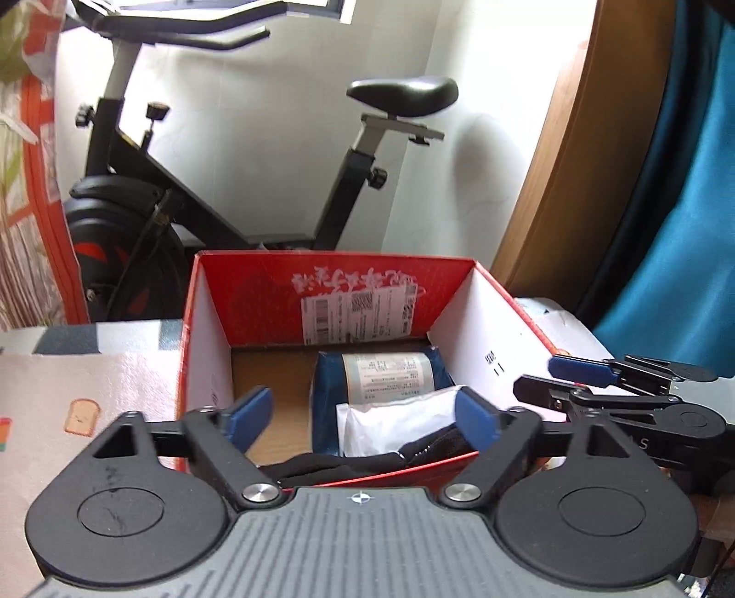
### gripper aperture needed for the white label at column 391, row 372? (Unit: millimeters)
Approx. 50 mm

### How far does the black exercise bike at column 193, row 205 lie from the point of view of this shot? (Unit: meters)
Approx. 0.676 m

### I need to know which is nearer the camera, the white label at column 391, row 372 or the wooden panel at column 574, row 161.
The white label

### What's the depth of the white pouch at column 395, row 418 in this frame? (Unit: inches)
Approx. 12.0 in

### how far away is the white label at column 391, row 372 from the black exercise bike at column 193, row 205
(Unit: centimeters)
Approx. 60.6 cm

